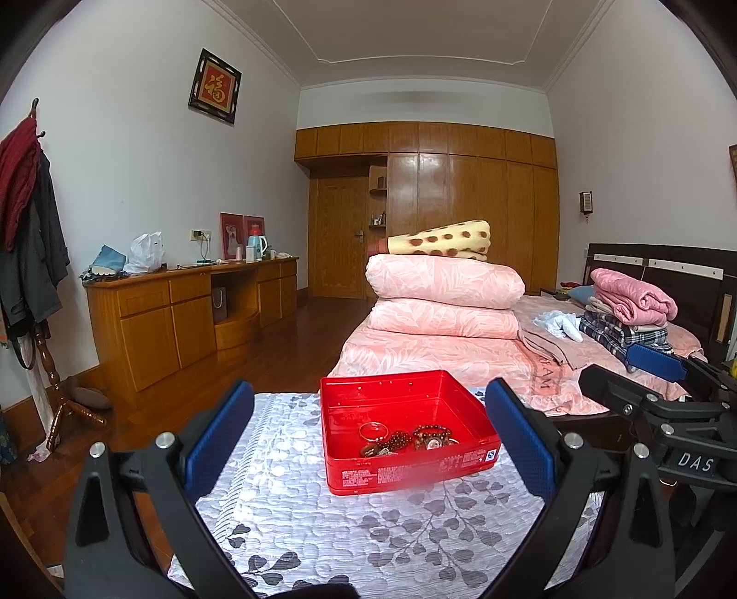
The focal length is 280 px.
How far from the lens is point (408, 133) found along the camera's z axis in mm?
3256

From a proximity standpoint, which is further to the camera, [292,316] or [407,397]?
[292,316]

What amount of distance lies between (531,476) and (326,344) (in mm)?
2301

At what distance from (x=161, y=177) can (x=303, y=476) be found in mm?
2233

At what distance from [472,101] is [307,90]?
8.073ft

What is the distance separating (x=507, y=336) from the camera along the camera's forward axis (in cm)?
107.4

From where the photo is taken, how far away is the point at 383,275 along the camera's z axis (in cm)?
112.5

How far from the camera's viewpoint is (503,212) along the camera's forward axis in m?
3.22

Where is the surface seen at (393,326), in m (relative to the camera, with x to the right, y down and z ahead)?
(0.091, 0.094, 1.145)

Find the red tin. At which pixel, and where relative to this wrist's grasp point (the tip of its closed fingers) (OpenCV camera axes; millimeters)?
(406,432), offset (58, 178, 298)

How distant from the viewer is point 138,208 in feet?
4.54

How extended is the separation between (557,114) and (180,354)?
482.2cm

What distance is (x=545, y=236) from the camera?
314.3 cm

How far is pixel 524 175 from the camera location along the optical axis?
120.32 inches

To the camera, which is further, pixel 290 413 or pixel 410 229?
pixel 410 229

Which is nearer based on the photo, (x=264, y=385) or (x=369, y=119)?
(x=264, y=385)

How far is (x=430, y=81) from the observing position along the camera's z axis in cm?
305.4

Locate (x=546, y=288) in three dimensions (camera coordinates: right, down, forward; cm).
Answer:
(231.6, -18.9, 321.1)
